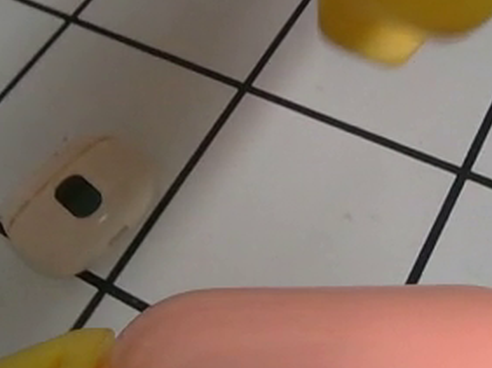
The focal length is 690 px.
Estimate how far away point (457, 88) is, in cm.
28.9
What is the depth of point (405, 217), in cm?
25.8
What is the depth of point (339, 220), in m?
0.260
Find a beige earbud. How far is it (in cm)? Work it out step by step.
Pixel: (79, 208)
Endpoints: (26, 262), (136, 152)
Span in pixels = √((136 - 26)² + (262 - 152)²) = 156 px
Physical span ≈ 5.5 cm
Distance from the camera = focal length × physical span / span in pixels = 690 × 5.5 / 156 = 24.3 cm
